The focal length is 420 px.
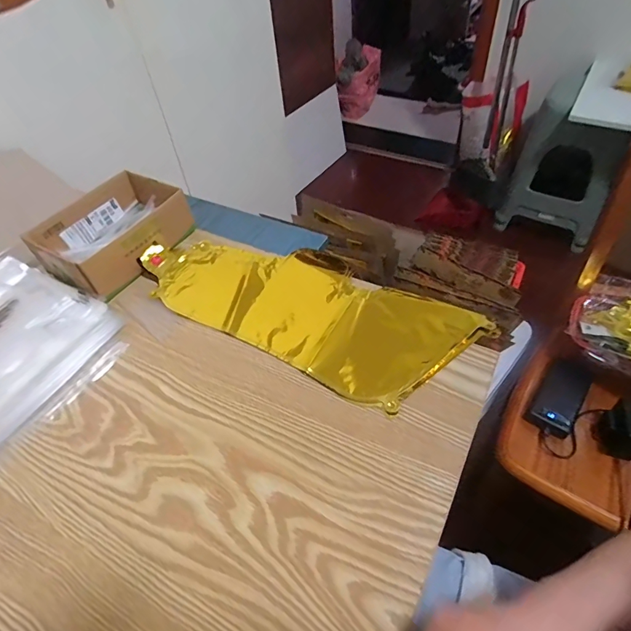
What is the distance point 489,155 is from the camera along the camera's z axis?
77.18 inches

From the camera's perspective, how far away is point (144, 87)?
93.5cm

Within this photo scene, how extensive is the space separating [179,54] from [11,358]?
125.1cm

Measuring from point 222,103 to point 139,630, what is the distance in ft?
5.10

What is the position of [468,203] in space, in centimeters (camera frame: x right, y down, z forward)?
(75.0, -54.8, 204.8)

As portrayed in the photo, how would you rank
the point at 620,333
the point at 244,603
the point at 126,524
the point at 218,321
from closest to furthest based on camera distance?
the point at 244,603, the point at 126,524, the point at 218,321, the point at 620,333

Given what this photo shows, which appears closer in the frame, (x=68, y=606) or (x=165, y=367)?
(x=68, y=606)

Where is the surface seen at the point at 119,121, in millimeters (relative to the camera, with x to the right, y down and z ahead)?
(-447, -443, 963)

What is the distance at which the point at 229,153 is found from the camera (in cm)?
162.2

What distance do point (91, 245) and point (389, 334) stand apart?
464 mm

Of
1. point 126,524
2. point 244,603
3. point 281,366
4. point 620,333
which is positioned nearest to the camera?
point 244,603

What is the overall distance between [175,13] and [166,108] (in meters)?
0.30

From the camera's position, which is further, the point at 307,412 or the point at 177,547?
the point at 307,412

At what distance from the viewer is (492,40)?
1.66 meters

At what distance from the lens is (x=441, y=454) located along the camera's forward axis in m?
0.40

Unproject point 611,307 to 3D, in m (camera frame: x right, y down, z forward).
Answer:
(0.611, -0.017, 0.865)

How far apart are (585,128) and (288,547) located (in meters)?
1.72

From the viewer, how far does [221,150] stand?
1618 mm

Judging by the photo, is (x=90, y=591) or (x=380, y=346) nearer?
(x=90, y=591)

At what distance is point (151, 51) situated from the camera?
1.36 m

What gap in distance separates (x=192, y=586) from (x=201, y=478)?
0.284ft

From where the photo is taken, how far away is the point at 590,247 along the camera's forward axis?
1.88 meters

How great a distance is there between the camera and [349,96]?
8.583 feet
